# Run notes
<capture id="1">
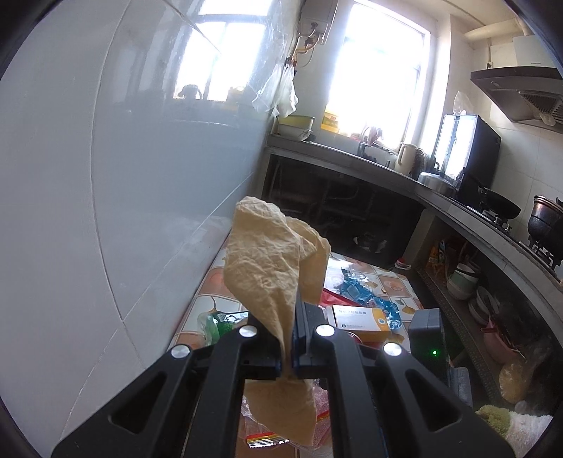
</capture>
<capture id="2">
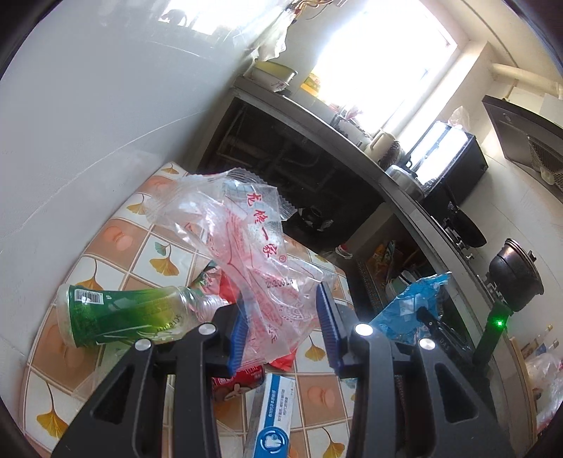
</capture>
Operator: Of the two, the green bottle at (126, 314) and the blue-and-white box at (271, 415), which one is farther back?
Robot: blue-and-white box
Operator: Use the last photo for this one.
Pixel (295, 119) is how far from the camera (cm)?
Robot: 92.8
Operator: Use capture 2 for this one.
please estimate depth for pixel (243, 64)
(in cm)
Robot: 69.5
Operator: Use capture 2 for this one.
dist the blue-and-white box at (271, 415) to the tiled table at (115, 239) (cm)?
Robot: 34.5
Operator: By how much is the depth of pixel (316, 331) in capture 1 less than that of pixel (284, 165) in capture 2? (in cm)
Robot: 129.2
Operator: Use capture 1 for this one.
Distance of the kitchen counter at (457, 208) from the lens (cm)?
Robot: 73.5
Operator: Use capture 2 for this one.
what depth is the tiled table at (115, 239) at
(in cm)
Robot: 27.8
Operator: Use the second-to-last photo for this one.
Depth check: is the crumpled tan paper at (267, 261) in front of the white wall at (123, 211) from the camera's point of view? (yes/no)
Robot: Yes
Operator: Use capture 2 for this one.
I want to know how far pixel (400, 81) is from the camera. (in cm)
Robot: 117.5
